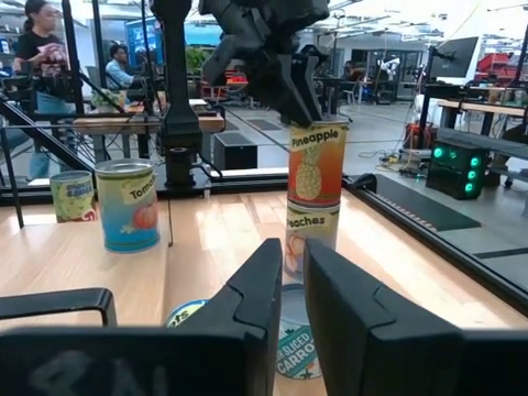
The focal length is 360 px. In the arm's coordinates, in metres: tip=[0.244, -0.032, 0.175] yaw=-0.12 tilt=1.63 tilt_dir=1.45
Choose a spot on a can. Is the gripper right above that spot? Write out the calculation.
Can: at (316, 163)
Where the gripper would land: below the image
Gap right in the image ≈ 0.046 m
Gap up in the image ≈ 0.261 m
Image right, in the arm's axes = (cos(yaw), sin(yaw)) = (cos(-0.12), sin(-0.12)) = (0.993, -0.120)
Image up, in the arm's axes = (-sin(yaw), cos(yaw)) = (0.120, 0.993)
Move = gap right * image right + gap up * image up = 0.046 * (0.993, -0.120) + 0.261 * (0.120, 0.993) = (0.077, 0.254) m
New position = tip + move = (0.244, -0.032) + (0.077, 0.254) = (0.321, 0.222) m
Length of the move = sqrt(0.077^2 + 0.254^2) = 0.265 m
Lined up (within 0.02 m)? 0.265 >= 0.02, so no
